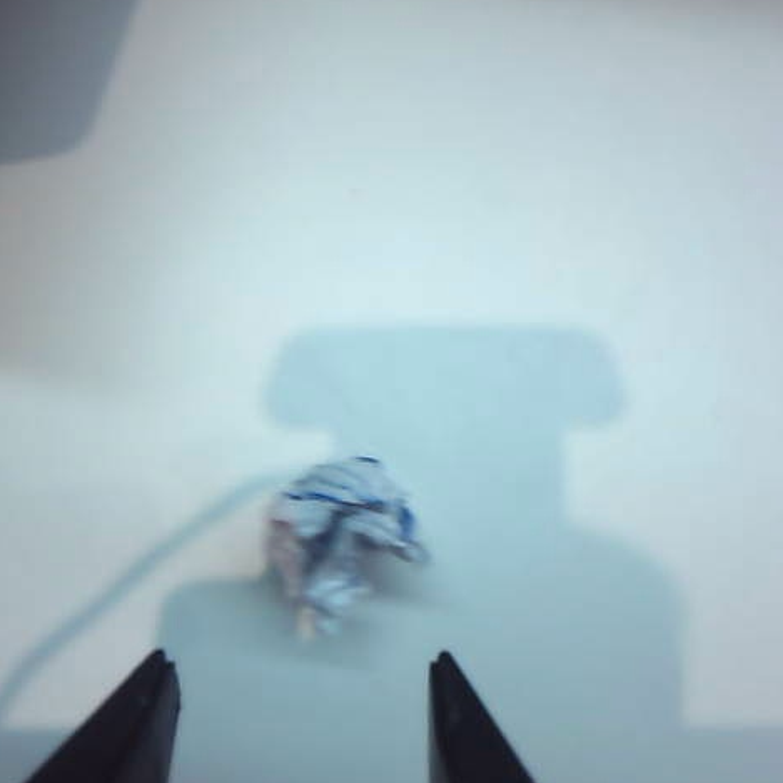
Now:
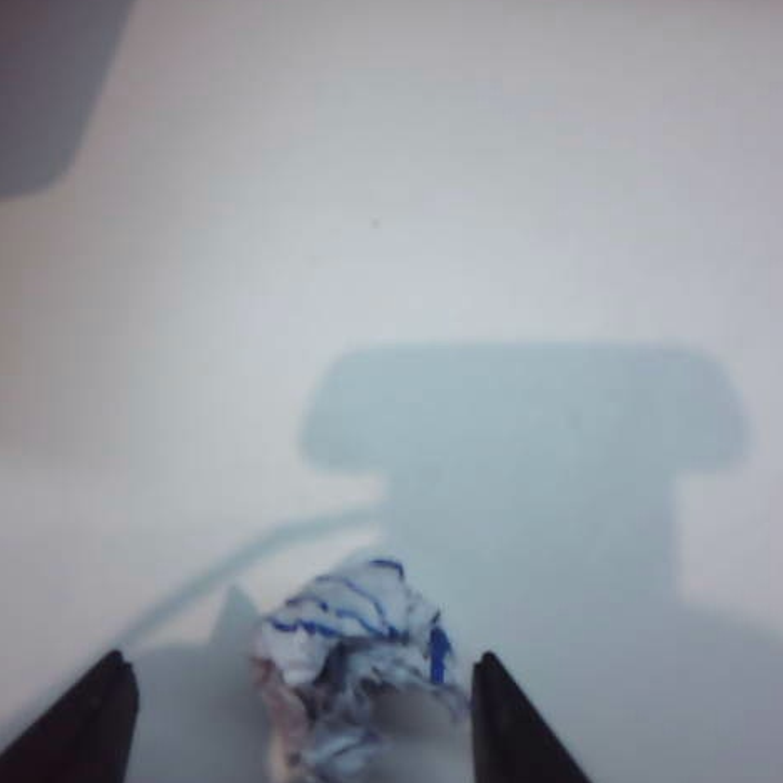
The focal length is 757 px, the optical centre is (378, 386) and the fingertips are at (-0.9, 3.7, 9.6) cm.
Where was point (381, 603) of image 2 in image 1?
[368, 481]
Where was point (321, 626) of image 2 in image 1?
[325, 495]
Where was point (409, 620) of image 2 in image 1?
[387, 496]
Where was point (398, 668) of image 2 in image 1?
[378, 528]
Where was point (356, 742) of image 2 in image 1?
[346, 584]
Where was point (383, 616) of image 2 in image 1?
[370, 490]
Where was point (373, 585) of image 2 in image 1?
[360, 471]
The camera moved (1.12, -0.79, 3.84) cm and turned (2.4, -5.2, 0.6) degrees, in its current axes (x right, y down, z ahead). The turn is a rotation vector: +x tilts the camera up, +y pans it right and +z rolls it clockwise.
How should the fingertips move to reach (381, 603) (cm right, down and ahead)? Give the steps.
Same point in image 1: (368, 481)
Lens distortion: small
Without the rotation = (368, 481) rotated by (-2.4, 5.2, -0.6) degrees = (438, 513)
Disparity in y = 513 - 603 = -90 px
Pixels from centre = 513 - 386 = 127 px
Depth = (focal length * move down - pixels from centre * move ahead) / disparity = (757 * (-0.79) - 127 * 3.84) / (-90) = (-598.03 - 487.68) / (-90) = -1085.71 / (-90) = 12.1 cm
Right of the camera = (x - centre x) * depth / focal length = (381 - 378) * 12.1 / 757 = 0.0 cm
Down from the camera = (y - centre y) * depth / focal length = (603 - 386) * 12.1 / 757 = 3.5 cm
From the fingertips = (right, down, depth) - fingertips = (0.0, 3.5, 12.1) - (-0.9, 3.7, 9.6) = (0.9, -0.2, 2.5) cm
Is that point where the fingertips would close? no
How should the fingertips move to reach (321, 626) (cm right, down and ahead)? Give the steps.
Same point in image 1: (325, 495)
Lens distortion: small
Without the rotation = (325, 495) rotated by (-2.4, 5.2, -0.6) degrees = (395, 528)
Disparity in y = 528 - 626 = -98 px
Pixels from centre = 528 - 386 = 142 px
Depth = (focal length * move down - pixels from centre * move ahead) / disparity = (757 * (-0.79) - 142 * 3.84) / (-98) = (-598.03 - 545.28) / (-98) = -1143.31 / (-98) = 11.7 cm
Right of the camera = (x - centre x) * depth / focal length = (321 - 378) * 11.7 / 757 = -0.9 cm
Down from the camera = (y - centre y) * depth / focal length = (626 - 386) * 11.7 / 757 = 3.7 cm
From the fingertips = (right, down, depth) - fingertips = (-0.9, 3.7, 11.7) - (-0.9, 3.7, 9.6) = (0.0, 0.0, 2.1) cm
Is that point where the fingertips would close? no
